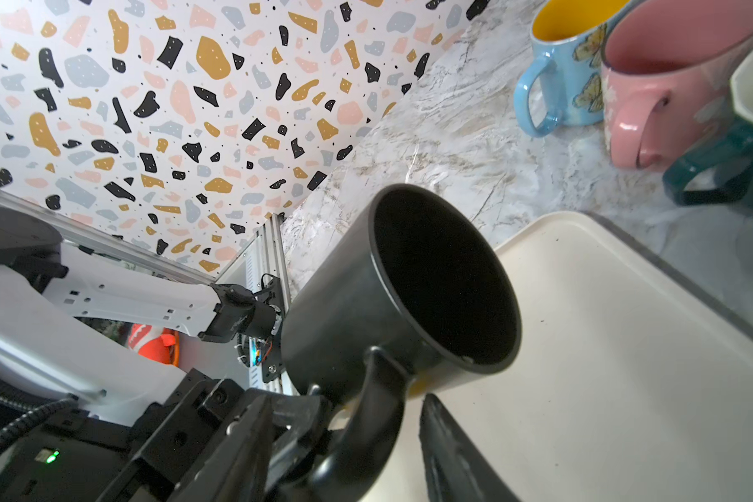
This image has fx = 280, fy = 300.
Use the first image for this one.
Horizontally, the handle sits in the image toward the right.
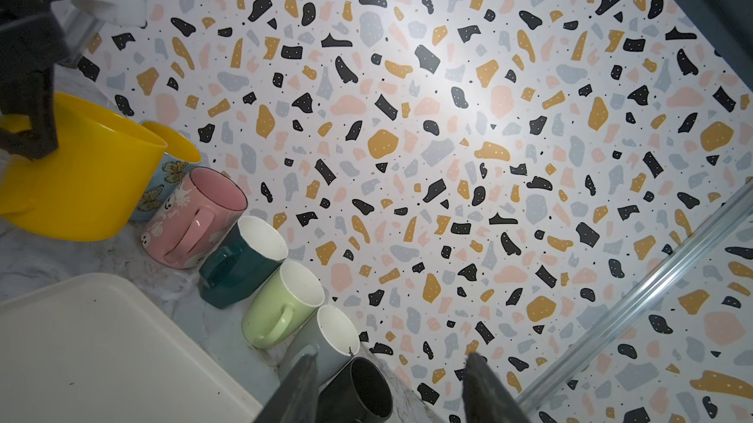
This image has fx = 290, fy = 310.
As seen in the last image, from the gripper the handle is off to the left.
